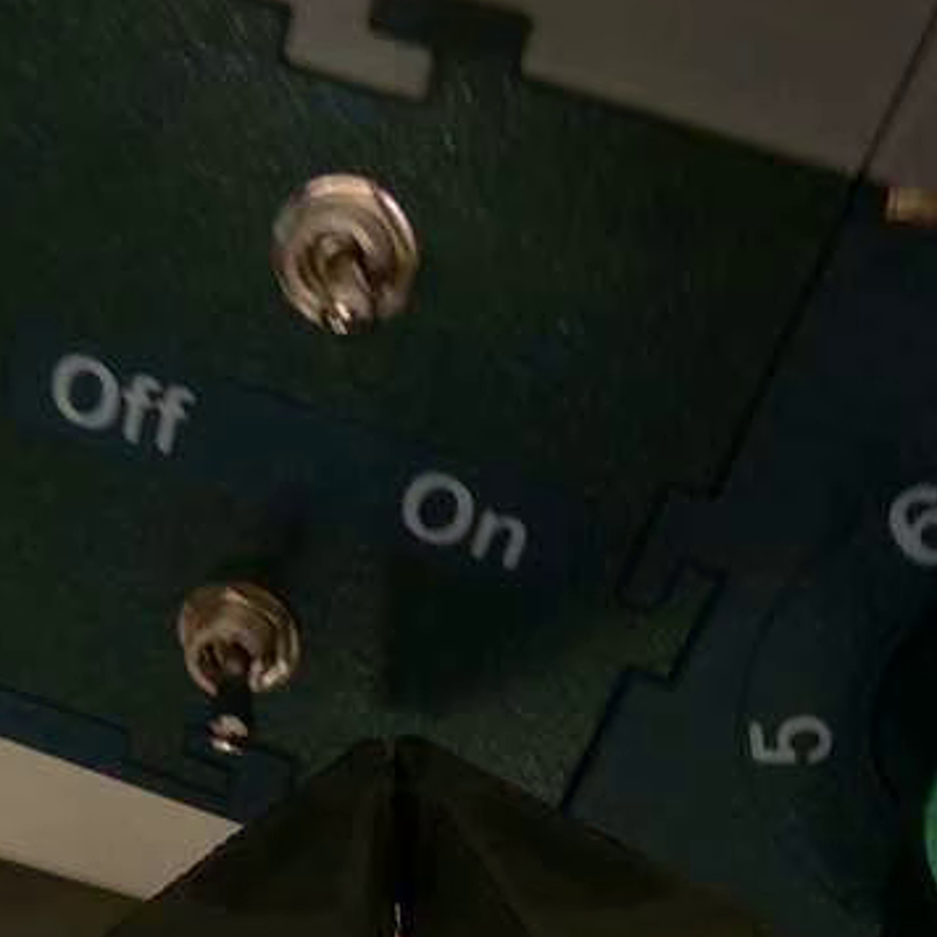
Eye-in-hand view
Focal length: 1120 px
What is the depth value of the like toggle?
1) 1.5 inches
2) 4.9 inches
3) 2.2 inches
4) 3.3 inches
Answer: 2
What is the depth value of the bottom switch?
1) 2.7 inches
2) 5.8 inches
Answer: 2
Can I get the width of the like toggle in inches?
Answer: 0.6 inches
In three-dimensional space, how far apart are the bottom switch at (238, 640) and the like toggle at (343, 248)?
1) 3.7 inches
2) 2.0 inches
Answer: 2
